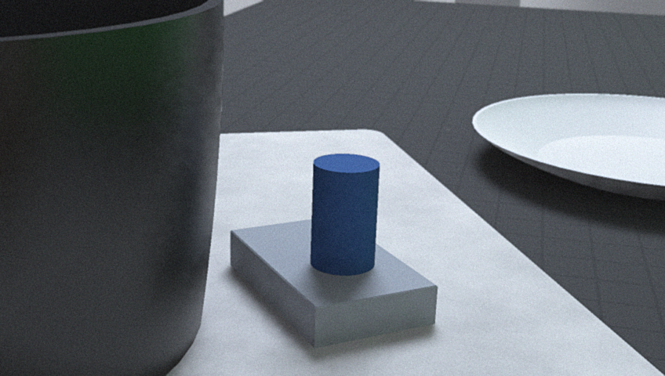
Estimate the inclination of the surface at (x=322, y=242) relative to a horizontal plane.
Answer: 90°
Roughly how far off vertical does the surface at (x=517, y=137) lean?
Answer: 67°
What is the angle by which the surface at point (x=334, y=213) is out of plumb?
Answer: 0°
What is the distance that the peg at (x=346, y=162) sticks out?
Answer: 40 millimeters
